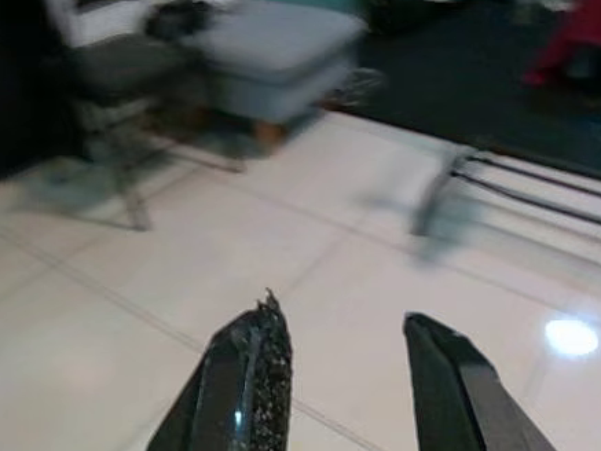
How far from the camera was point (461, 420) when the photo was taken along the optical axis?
0.08 metres

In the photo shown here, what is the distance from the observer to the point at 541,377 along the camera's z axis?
984 millimetres

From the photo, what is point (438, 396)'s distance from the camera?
86 mm

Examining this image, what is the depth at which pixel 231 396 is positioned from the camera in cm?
7.8

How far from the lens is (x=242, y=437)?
7.3cm

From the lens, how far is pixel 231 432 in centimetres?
7.2
